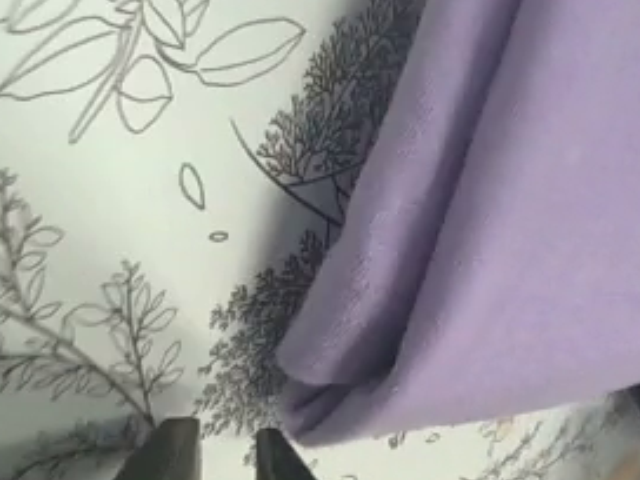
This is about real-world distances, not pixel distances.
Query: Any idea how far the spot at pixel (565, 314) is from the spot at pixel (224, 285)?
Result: Roughly 63 millimeters
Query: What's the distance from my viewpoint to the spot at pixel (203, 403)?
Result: Roughly 156 millimeters
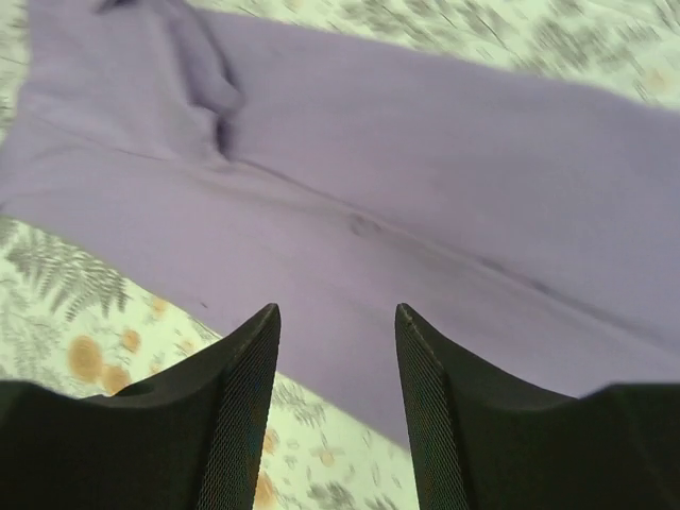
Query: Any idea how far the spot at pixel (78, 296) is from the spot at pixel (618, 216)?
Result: Roughly 404 millimeters
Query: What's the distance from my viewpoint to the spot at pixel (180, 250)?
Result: Roughly 320 millimeters
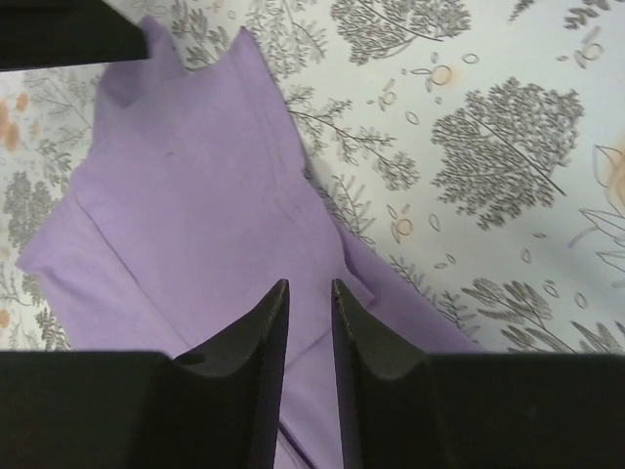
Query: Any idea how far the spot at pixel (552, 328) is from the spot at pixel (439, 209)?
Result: Roughly 66 millimeters
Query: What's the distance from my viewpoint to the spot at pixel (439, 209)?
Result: Roughly 174 millimeters
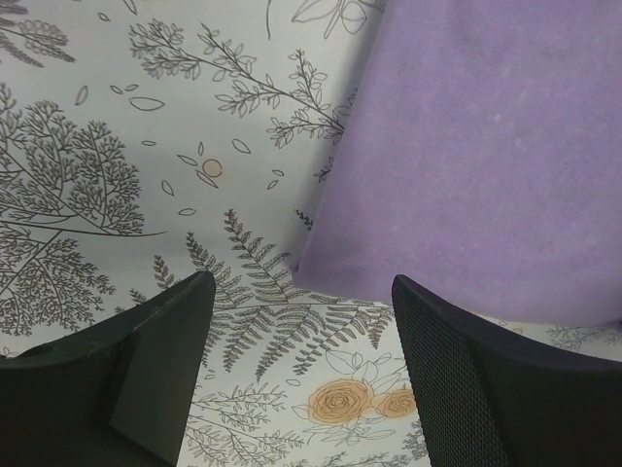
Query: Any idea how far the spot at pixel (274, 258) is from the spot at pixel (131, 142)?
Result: Roughly 75 millimeters
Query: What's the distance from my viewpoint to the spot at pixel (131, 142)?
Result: Roughly 139 millimeters
